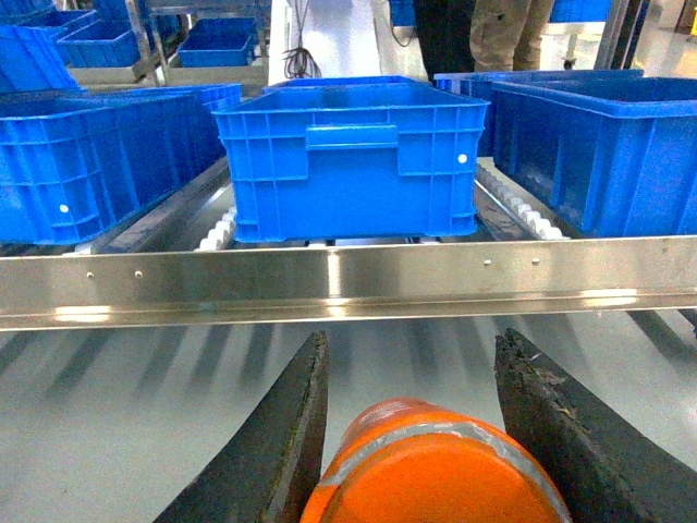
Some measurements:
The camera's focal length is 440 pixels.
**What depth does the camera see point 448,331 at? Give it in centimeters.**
Point 448,331 sits about 91.2cm away.

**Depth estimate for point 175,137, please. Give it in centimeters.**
Looks like 82.3cm.

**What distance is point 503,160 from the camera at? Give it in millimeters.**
Around 856mm.

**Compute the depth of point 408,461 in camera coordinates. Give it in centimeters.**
It's 6.4cm away.

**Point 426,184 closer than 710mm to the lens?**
Yes.

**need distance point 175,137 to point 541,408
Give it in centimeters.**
I get 87.4cm.

